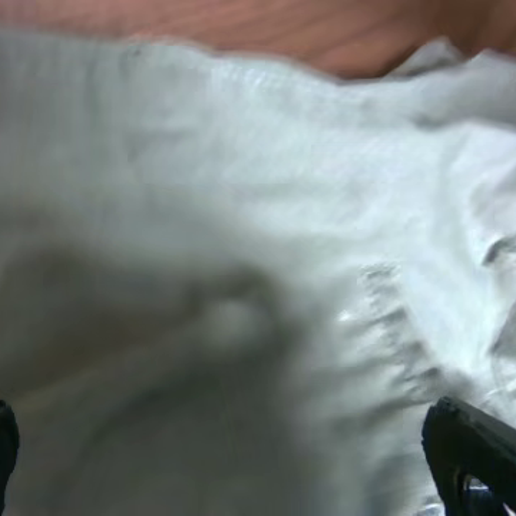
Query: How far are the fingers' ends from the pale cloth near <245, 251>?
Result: ~10.7 cm
